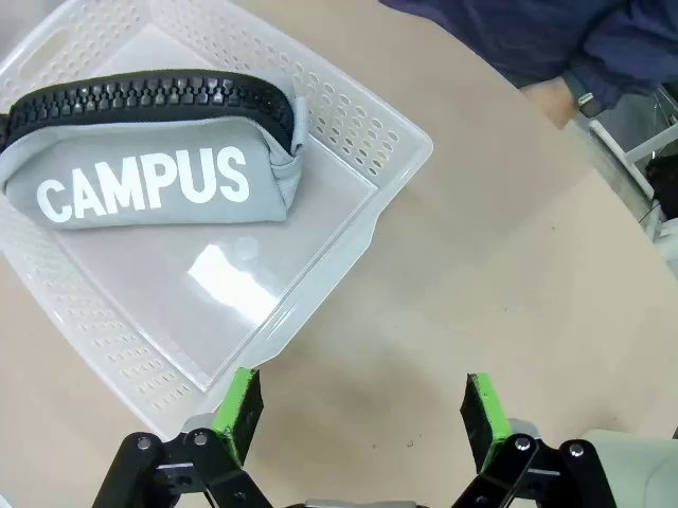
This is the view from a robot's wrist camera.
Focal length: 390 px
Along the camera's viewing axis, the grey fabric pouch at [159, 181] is 22.3 cm out.
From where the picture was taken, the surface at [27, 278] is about 18.0 cm away.
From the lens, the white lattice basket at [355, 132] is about 23.6 cm away.
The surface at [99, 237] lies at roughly 26.1 cm from the camera.
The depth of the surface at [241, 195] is 23.6 cm.
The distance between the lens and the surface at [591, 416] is 23.6 cm.
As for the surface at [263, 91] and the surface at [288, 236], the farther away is the surface at [288, 236].
